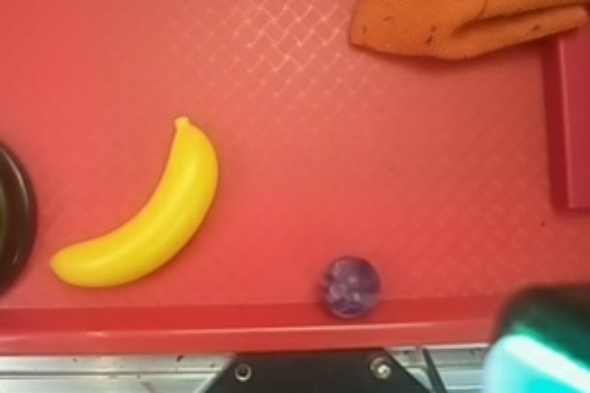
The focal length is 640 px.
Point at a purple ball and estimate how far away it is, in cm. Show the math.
Location: (351, 280)
Edges: (350, 257), (350, 318)
Span in the image = 318 - 257 = 61 px
Physical span ≈ 2.6 cm
Depth = focal length × physical span / span in the image = 640 × 2.6 / 61 = 27.3 cm
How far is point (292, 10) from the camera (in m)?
0.30
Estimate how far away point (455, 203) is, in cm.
29.2
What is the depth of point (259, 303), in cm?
29.0
